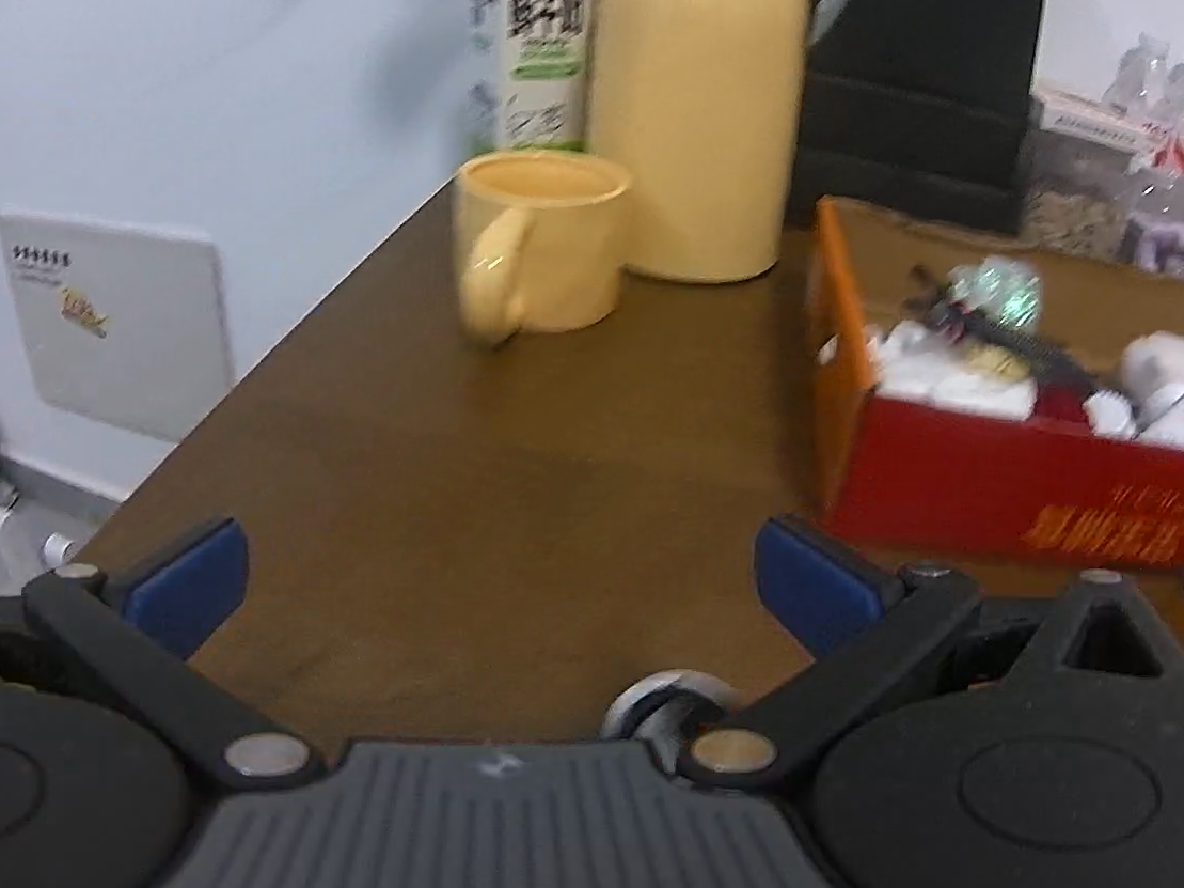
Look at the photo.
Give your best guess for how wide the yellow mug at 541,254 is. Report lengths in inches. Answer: 3.9 inches
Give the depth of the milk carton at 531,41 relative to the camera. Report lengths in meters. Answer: 0.564 meters
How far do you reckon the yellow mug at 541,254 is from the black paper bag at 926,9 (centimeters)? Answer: 38.9 centimeters
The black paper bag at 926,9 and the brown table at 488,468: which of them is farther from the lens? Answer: The black paper bag
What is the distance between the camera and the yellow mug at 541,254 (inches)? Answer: 16.7 inches
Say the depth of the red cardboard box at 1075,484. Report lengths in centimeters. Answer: 25.1 centimeters
